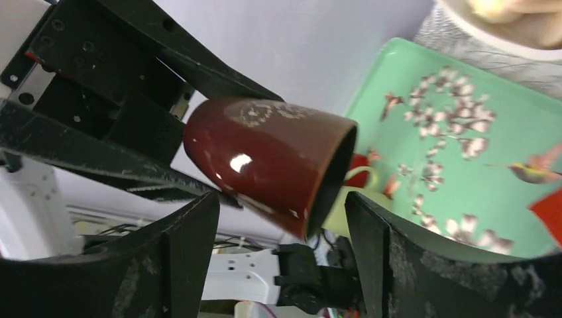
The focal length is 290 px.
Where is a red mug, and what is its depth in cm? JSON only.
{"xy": [270, 147], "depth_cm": 12.7}
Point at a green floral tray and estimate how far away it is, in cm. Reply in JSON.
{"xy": [455, 125], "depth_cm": 37.4}
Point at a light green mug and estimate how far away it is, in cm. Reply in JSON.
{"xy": [336, 223], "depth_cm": 42.4}
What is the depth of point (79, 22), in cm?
14.9
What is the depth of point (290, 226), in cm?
13.4
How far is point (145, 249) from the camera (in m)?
0.075
